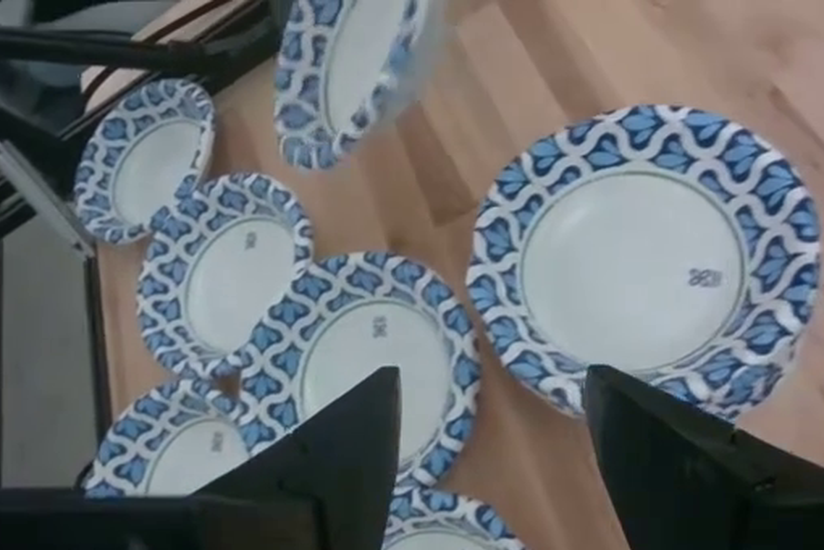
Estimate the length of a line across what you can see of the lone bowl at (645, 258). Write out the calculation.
Real span ≈ 17.5 cm
Opposite edges: (474, 257), (818, 264)
Apparent span = √((818 − 474)² + (264 − 257)²) = 344 px
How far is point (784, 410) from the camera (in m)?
0.309
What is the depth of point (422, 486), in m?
0.337
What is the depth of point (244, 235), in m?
0.501
